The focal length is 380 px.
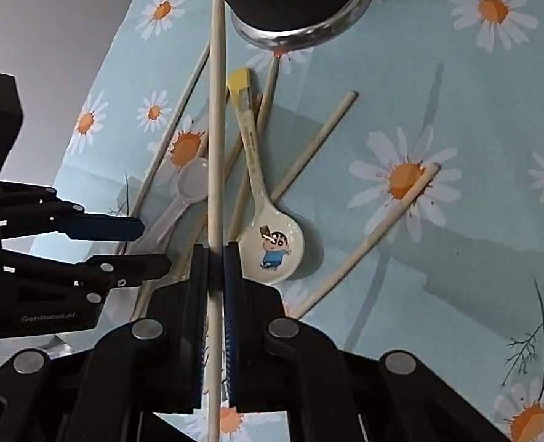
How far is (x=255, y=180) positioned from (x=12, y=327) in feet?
0.51

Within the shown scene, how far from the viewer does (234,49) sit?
0.875ft

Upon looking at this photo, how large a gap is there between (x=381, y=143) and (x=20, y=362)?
20.1 cm

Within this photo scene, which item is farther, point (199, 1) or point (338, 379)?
point (199, 1)

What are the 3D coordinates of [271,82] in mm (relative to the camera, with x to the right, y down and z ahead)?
(1, -93, 245)

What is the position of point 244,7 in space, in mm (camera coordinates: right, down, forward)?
(-15, -142, 225)

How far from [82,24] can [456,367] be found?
1.64 metres

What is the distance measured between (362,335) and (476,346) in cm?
6.4

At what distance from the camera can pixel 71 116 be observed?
1374mm

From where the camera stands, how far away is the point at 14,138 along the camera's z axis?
114 mm

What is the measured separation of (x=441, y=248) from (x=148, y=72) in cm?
27.1

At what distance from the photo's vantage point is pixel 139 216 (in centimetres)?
27.1

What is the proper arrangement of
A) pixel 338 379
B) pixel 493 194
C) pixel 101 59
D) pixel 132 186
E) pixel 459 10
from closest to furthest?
pixel 338 379 → pixel 493 194 → pixel 459 10 → pixel 132 186 → pixel 101 59

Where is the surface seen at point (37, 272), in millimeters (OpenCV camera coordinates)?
(-112, 29, 159)

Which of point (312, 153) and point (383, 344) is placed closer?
point (383, 344)

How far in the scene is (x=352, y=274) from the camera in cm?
20.4

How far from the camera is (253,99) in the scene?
0.820 ft

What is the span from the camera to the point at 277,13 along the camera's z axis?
220 millimetres

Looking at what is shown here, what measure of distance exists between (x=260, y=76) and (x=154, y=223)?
5.13 inches

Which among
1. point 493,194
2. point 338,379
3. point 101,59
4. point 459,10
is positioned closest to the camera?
point 338,379

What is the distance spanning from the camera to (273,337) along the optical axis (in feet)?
0.26

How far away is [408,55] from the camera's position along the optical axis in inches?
8.30

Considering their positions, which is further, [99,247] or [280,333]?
[99,247]
